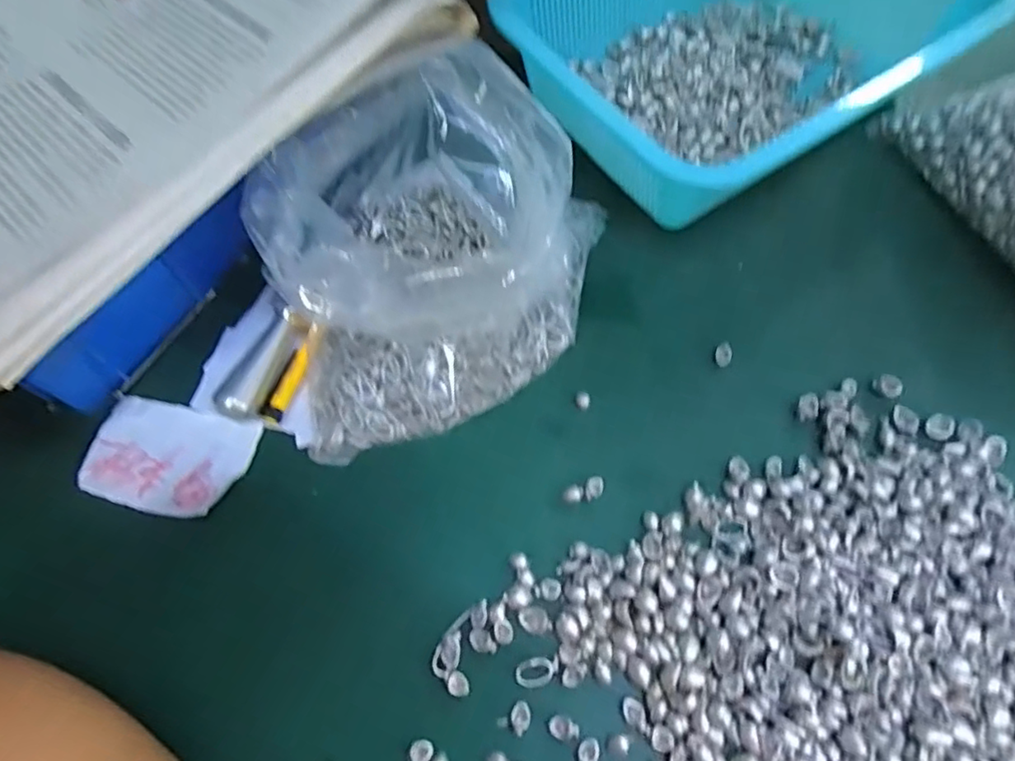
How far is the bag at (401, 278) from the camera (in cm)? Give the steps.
Edge pixels: (269, 284), (571, 144)
True size ≈ 16.4 cm
Apparent size = √((571 − 269)² + (284 − 144)²) = 333 px
Focal length ≈ 610 px
Depth = focal length × true size ÷ apparent size = 610 × 16.4 ÷ 333 = 30.0 cm
